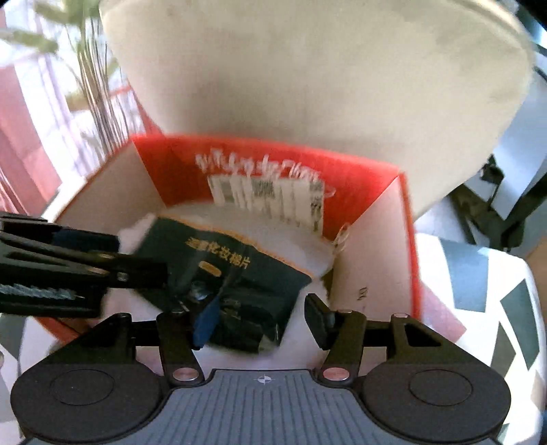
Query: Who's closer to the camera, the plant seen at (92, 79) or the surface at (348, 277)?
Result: surface at (348, 277)
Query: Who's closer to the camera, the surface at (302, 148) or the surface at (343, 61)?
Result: surface at (343, 61)
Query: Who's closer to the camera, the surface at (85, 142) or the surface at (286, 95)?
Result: surface at (286, 95)
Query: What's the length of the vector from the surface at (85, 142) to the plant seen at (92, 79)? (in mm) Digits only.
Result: 155
